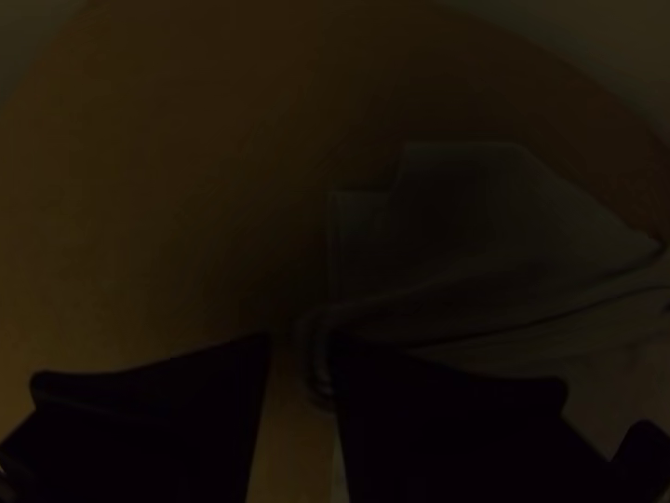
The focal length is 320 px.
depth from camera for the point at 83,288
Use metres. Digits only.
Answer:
0.110
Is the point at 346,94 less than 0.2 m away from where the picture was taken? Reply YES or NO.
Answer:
YES
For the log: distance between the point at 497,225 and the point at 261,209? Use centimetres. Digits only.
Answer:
11.1
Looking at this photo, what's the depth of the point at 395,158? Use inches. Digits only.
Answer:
6.4
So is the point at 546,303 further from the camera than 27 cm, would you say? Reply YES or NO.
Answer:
NO
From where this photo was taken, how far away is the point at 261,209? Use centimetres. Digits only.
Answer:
13.8
